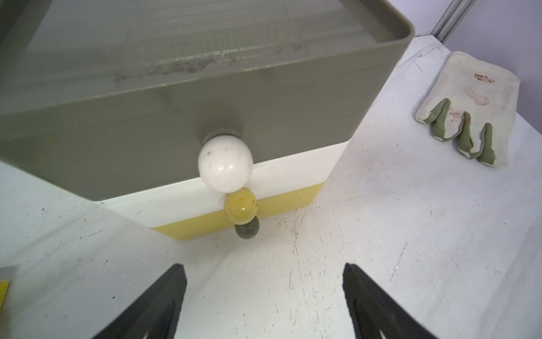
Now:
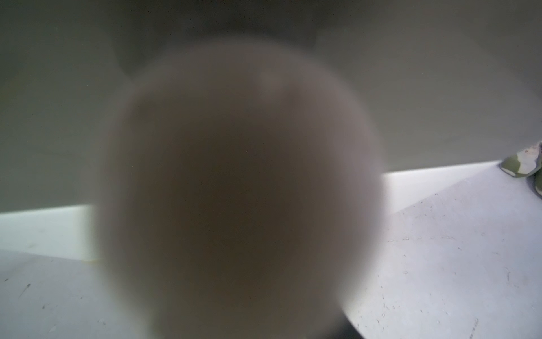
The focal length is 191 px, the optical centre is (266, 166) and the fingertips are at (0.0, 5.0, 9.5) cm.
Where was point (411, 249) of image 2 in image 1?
[362, 205]
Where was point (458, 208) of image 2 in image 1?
[398, 170]
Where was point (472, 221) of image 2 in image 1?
[408, 178]
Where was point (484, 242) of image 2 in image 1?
[415, 192]
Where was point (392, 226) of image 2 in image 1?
[348, 190]
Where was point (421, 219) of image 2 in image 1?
[370, 182]
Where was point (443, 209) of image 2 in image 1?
[387, 172]
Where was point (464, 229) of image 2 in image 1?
[401, 184]
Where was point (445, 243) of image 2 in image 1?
[387, 196]
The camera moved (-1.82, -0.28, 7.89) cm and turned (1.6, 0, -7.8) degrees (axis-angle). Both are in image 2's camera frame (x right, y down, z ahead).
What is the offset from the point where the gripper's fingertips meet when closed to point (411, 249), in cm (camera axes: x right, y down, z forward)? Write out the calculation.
Same point in image 1: (362, 205)
Lens distortion: small
Without the rotation = (362, 205) rotated by (-1.6, 0, 7.8) degrees = (356, 223)
Disparity in x = 356 − 411 = -55 px
Pixels from centre = 356 − 266 = 90 px
Depth = (focal length × move right − pixels from centre × move ahead) ÷ disparity = (191 × (-1.82) − 90 × 7.89) ÷ (-55) = (-347.62 − 710.1) ÷ (-55) = -1057.72 ÷ (-55) = 19.2 cm
Right of the camera ≈ 14.6 cm
Down from the camera ≈ 7.9 cm
From the fingertips = (right, down, depth) − fingertips = (14.6, 7.9, 19.2) − (0.0, 5.0, 9.5) = (14.6, 2.9, 9.7) cm
Would closing now pinch that exact spot? no
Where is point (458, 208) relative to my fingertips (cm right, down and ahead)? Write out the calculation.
Same point in image 1: (398, 170)
Lens distortion: small
Without the rotation = (398, 170) rotated by (-1.6, 0, 7.8) degrees = (396, 193)
Disparity in x = 396 − 458 = -62 px
Pixels from centre = 396 − 266 = 130 px
Depth = (focal length × move right − pixels from centre × move ahead) ÷ disparity = (191 × (-1.82) − 130 × 7.89) ÷ (-62) = (-347.62 − 1025.7) ÷ (-62) = -1373.32 ÷ (-62) = 22.2 cm
Right of the camera ≈ 22.5 cm
Down from the camera ≈ 4.6 cm
From the fingertips = (right, down, depth) − fingertips = (22.5, 4.6, 22.2) − (0.0, 5.0, 9.5) = (22.5, -0.4, 12.7) cm
Would closing now pinch that exact spot? no
